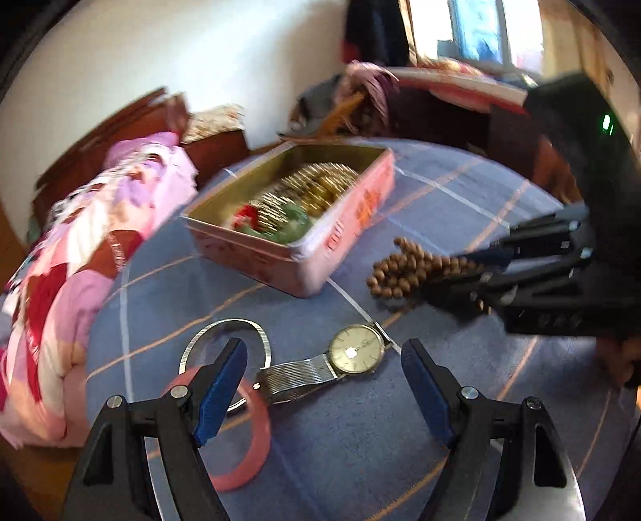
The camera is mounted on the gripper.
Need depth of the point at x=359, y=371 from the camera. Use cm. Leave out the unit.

12.4

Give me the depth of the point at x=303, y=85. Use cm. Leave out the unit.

193.6

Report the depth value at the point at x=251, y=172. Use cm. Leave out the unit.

27.2

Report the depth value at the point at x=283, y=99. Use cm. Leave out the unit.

197.6

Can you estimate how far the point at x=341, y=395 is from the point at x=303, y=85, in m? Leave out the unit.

2.708

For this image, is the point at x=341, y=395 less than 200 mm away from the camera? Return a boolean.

true

